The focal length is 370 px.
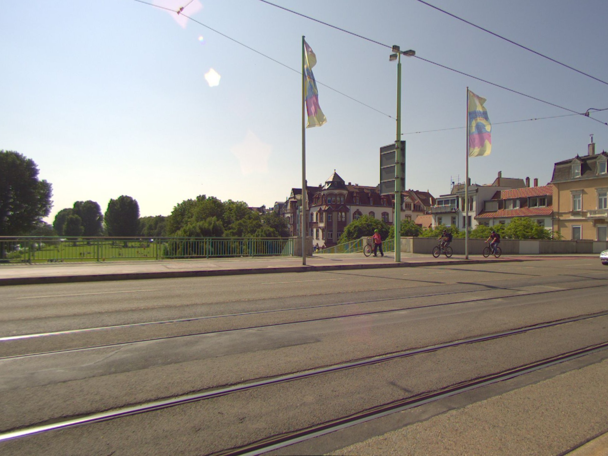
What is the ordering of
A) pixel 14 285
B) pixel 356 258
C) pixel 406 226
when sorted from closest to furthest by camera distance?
pixel 14 285 < pixel 356 258 < pixel 406 226

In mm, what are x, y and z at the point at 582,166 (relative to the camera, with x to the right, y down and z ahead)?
(33123, -7056, 43369)

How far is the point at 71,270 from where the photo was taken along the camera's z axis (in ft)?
41.3

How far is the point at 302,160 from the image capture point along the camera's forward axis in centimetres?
1683

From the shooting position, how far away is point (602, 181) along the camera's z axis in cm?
4117

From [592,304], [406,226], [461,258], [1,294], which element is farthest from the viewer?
[406,226]

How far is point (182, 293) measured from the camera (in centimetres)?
886

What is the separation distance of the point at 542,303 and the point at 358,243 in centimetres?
2002

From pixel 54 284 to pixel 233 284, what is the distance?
197 inches

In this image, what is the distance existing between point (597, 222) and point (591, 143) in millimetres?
13171

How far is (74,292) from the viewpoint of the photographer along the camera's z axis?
920 cm

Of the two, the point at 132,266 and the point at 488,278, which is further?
the point at 132,266

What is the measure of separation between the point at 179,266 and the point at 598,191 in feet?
162

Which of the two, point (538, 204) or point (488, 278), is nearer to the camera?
point (488, 278)

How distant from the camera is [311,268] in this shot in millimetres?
15842

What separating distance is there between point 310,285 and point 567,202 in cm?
4725

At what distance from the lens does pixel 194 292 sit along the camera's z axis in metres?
9.12

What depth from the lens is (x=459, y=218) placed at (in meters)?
61.3

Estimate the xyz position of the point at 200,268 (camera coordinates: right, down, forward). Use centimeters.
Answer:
(-384, 145, 1403)

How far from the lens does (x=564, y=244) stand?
32937mm

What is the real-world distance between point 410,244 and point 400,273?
12.8m

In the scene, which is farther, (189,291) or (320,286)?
(320,286)

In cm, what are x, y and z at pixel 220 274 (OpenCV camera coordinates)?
(-298, 159, 1347)
